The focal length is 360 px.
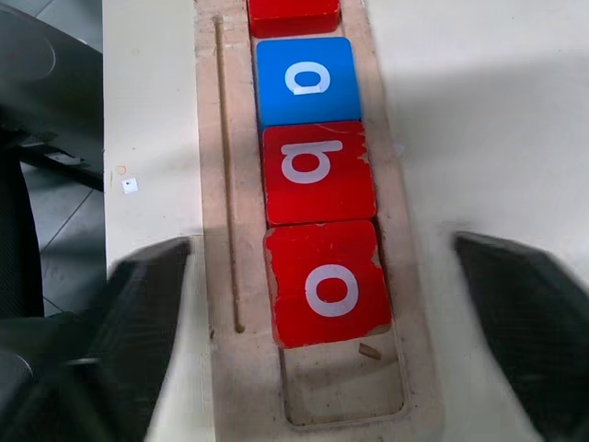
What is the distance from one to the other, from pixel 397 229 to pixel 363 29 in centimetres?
7.2

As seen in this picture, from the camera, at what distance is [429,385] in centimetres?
9.4

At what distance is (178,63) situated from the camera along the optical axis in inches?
5.10

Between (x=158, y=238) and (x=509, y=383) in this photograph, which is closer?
(x=509, y=383)

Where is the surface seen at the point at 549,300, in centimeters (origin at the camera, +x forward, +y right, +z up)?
(6.6, 4.7, -1.5)

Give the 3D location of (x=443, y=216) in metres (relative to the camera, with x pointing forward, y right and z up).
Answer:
(0.110, 0.047, 0.001)

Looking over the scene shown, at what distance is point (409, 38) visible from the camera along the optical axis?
12.9 cm

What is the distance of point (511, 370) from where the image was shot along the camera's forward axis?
77 millimetres

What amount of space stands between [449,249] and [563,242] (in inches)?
1.40

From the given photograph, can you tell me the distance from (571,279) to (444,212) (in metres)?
0.047

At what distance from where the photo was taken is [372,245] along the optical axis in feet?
0.319

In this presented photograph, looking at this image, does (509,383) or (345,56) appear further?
(345,56)

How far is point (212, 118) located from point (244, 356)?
0.238 ft

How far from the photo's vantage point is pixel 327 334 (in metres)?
0.091

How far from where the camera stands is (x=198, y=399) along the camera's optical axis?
0.101 m

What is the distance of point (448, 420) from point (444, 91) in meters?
0.101

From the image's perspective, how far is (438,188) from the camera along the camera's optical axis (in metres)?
0.113

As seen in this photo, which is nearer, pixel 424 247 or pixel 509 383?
pixel 509 383

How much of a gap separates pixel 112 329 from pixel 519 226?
113 millimetres

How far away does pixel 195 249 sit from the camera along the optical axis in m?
0.112

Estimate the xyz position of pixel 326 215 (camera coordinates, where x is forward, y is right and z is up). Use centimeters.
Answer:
(10.0, 1.0, 0.1)
